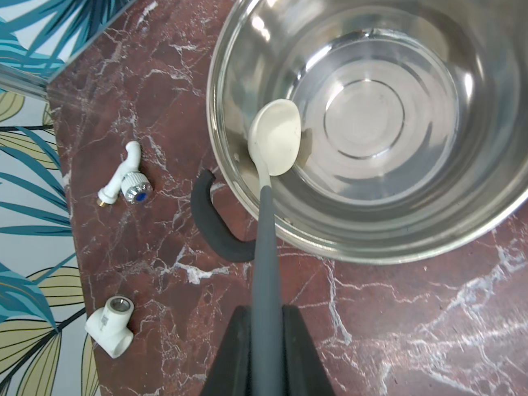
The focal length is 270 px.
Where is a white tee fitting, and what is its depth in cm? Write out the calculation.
Position in the image: (109, 326)
Edges: (100, 308), (132, 340)
Apparent size = √((132 - 100)² + (340 - 308)²) = 45 px
Actual size ≈ 6.2 cm
Distance = focal length · actual size / apparent size = 270 · 6.2 / 45 = 37.2 cm
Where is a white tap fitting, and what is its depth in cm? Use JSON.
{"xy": [122, 172], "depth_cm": 41.6}
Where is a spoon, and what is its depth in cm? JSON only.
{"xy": [277, 139], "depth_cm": 29.9}
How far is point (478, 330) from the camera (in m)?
0.25
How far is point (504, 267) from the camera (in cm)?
25.0
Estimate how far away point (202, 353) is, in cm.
35.5
